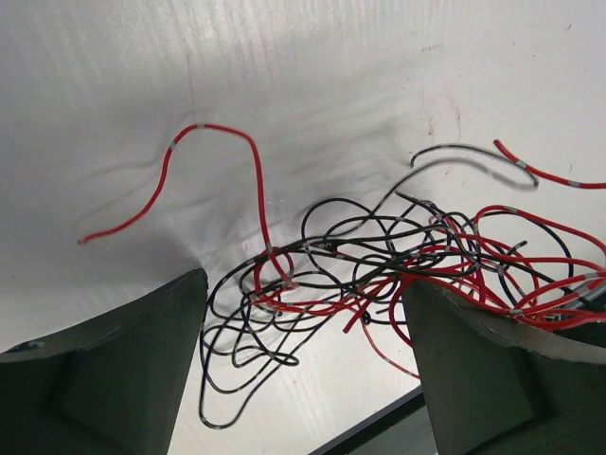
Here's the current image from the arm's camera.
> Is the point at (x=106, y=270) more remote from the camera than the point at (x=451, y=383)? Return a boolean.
True
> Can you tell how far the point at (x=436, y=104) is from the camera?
~15.3 centimeters.
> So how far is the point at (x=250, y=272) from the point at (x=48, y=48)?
~9.9 centimeters.
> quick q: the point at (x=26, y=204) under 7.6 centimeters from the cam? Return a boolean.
False
